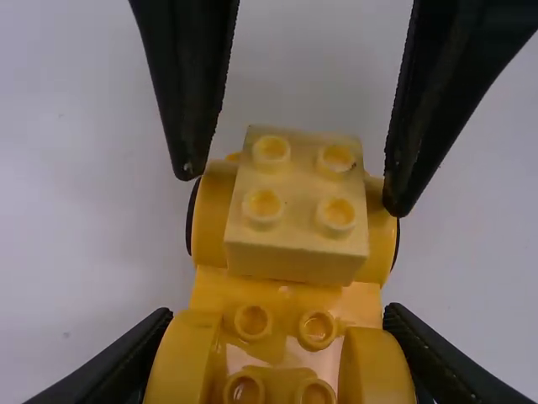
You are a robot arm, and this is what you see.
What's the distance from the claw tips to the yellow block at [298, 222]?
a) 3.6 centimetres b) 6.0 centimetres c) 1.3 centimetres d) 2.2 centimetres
a
